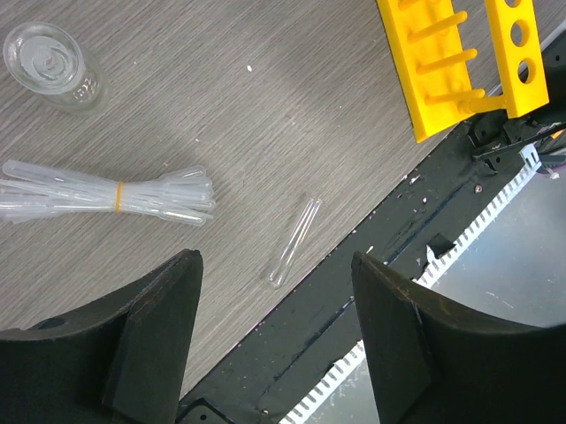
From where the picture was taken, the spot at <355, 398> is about 15.8 inches away.
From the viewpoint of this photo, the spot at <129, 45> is 11.0 inches away.
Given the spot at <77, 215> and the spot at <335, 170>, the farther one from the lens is the spot at <335, 170>.
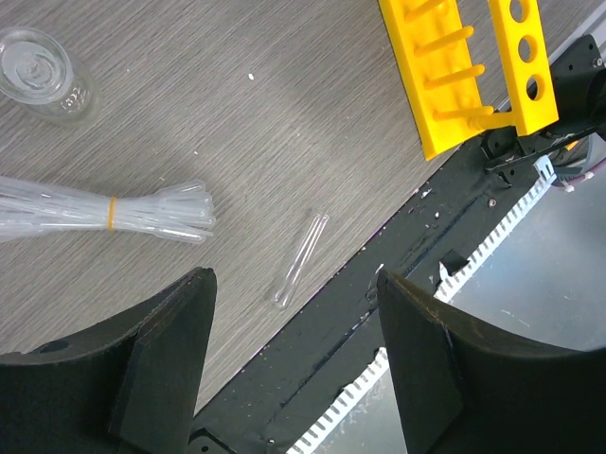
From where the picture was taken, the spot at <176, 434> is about 4.0 inches away.
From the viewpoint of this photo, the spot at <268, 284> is 13.7 inches away.
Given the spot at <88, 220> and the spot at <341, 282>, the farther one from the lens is the spot at <341, 282>.
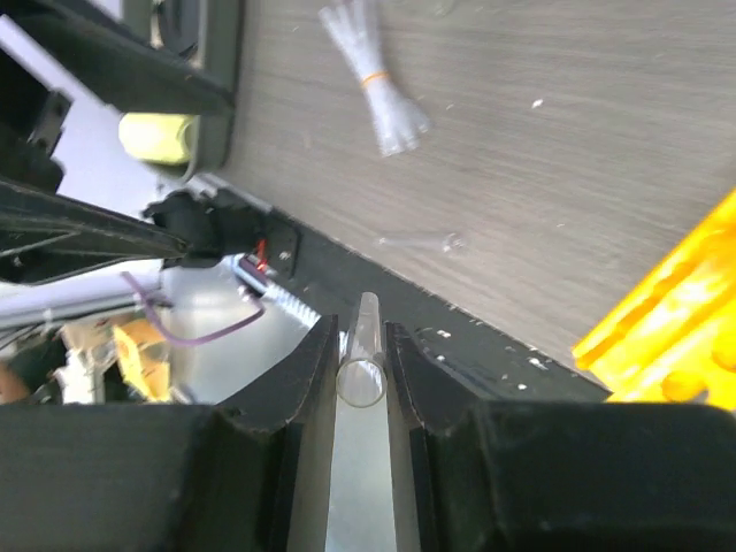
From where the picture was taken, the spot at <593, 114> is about 12.7 inches away.
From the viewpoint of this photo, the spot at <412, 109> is 16.4 inches away.
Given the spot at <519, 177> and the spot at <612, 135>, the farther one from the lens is the spot at <519, 177>.
